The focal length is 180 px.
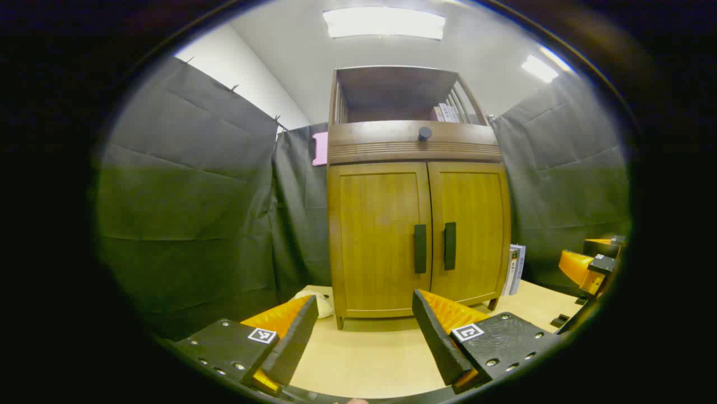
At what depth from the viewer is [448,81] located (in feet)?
1.92

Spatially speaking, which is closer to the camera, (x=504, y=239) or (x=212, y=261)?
(x=504, y=239)

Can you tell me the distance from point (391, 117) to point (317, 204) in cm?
95.0

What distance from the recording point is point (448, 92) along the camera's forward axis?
0.68 meters

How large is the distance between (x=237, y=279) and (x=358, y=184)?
1.18 metres

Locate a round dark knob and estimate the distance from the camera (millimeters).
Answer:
[424,133], 434 millimeters

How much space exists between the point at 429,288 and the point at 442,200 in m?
0.27

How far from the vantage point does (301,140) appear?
1544 millimetres

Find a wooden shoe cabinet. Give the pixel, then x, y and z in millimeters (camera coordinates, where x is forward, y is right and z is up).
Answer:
(417, 185), at (447, 157, 62)

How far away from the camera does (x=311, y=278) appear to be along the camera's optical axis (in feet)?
4.54

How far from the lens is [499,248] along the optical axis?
38.9 cm

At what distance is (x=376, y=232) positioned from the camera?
452mm

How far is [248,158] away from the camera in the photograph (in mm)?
1254

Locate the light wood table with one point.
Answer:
(364, 359)

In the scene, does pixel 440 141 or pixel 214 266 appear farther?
pixel 214 266

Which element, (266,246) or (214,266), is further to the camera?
(266,246)

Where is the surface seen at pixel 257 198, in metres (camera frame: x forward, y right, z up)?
(1.323, -0.832, 0.074)

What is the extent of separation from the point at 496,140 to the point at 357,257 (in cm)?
57.4

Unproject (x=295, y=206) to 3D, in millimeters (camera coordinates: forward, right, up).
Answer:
(1461, -530, -5)

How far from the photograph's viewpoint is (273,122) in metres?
1.61
